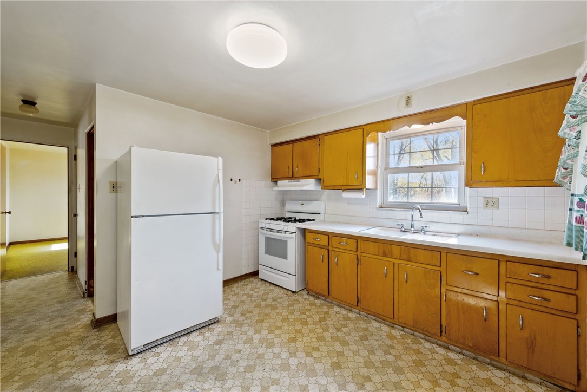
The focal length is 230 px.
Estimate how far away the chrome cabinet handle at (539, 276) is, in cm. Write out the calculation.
Edge pixels: (528, 274), (551, 277)
Physical size ≈ 15.7 cm
Apparent size = √((551 - 528)² + (277 - 274)²) = 23 px
Depth = focal length × physical size / apparent size = 230 × 15.7 / 23 = 157.0 cm
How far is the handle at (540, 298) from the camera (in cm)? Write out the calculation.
Edge pixels: (528, 296), (550, 301)
Physical size ≈ 15.6 cm
Apparent size = √((550 - 528)² + (301 - 296)²) = 23 px
Depth = focal length × physical size / apparent size = 230 × 15.6 / 23 = 156.0 cm
